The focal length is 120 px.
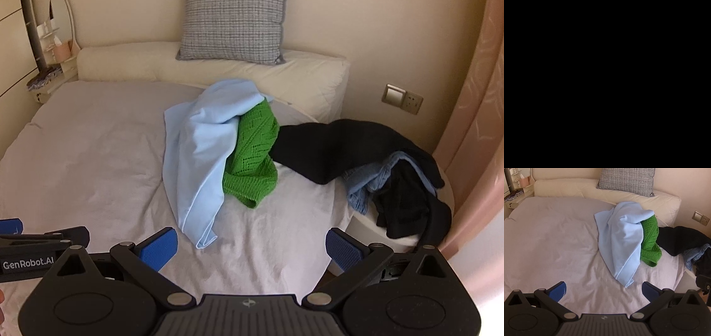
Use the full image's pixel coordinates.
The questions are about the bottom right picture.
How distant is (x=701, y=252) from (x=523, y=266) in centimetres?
98.3

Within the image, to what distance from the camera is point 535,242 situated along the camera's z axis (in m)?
0.581

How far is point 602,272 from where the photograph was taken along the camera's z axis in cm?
53.0

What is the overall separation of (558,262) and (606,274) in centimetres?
23.7

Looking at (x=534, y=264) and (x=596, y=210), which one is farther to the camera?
(x=596, y=210)

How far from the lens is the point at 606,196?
30.85 inches

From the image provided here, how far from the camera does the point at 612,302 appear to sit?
0.449m

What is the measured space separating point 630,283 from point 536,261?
478 mm

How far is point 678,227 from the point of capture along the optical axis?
662mm

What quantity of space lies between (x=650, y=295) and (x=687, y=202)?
3.132 feet

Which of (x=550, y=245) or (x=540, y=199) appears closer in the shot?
(x=550, y=245)

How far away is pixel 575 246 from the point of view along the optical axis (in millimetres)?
584

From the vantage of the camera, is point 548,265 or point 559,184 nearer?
point 548,265

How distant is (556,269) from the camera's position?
50.6cm

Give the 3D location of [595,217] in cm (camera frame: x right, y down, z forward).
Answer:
(-7.4, -21.1, 68.5)

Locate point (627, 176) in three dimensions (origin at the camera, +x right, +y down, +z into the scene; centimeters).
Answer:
(13.8, -50.3, 64.3)

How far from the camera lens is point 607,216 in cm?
67.9

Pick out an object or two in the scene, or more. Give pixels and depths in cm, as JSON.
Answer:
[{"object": "light blue garment", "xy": [622, 242], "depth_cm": 49.7}, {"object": "green knit sweater", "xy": [650, 242], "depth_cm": 49.6}, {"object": "bed", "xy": [545, 248], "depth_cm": 56.2}]
